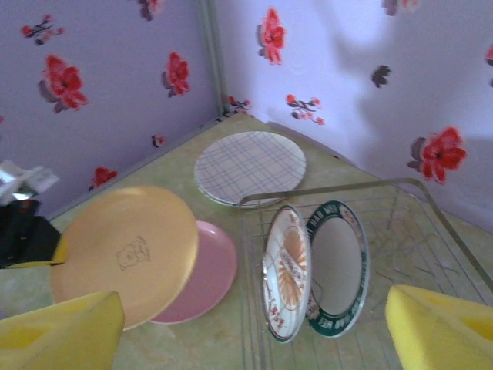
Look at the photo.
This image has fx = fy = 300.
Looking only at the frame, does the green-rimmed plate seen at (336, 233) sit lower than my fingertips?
no
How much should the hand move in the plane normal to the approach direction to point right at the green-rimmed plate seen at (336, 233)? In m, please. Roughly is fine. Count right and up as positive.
0.12, -0.17
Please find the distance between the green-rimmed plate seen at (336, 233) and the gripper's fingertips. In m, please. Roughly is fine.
0.36
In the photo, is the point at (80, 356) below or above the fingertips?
below
